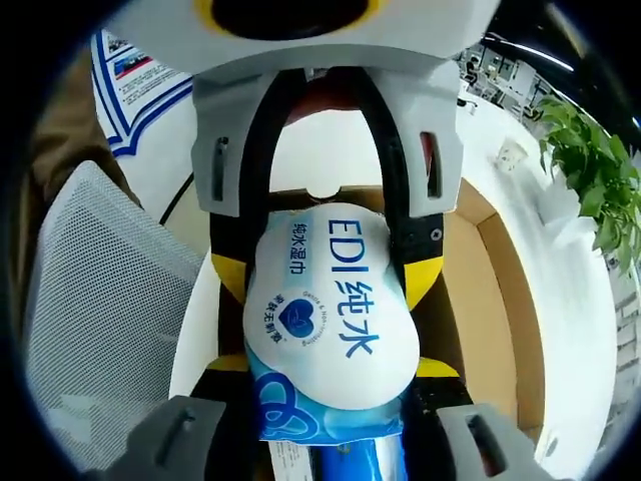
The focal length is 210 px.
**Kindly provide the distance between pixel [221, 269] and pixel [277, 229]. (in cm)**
3.6

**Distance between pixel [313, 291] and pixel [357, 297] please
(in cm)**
1.8

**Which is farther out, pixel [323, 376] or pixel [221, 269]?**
pixel [221, 269]

